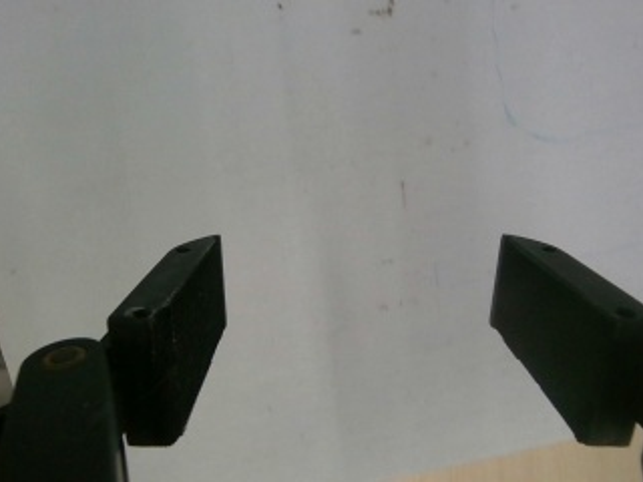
### Of the spot at pixel (533, 310) and the spot at pixel (69, 191), which has the smaller depth? Tell me briefly.
The spot at pixel (533, 310).

### Tell me the distance from the viewpoint to the spot at pixel (404, 113). No need to be exact. Answer in a sentence.
It's 9 inches away.

### please estimate depth for the spot at pixel (294, 288)
No need to be exact. Tell me briefly.
About 10 inches from the camera.

### What depth does the camera see the spot at pixel (199, 23) at? No need to be exact. Tell me briefly.
Close to 9 inches.

### Could you estimate how far the spot at pixel (137, 264) is from the camera? No need to be exact. Tell me briefly.
9 inches or so.

### what depth is the spot at pixel (45, 340) at
No need to be exact. Answer in a sentence.
It's roughly 9 inches from the lens.

